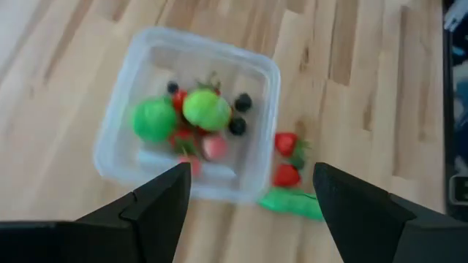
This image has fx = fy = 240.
> If this photo were printed on clear film and viewed from the back, would the red toy strawberry at pixel (x=287, y=178) be on the left or right of the green cabbage-like ball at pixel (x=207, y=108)?
[A] left [B] right
A
> Is nudging the green cabbage-like ball to the left in the camera frame the way to close the gap between it and the gripper?
[A] no [B] yes
A
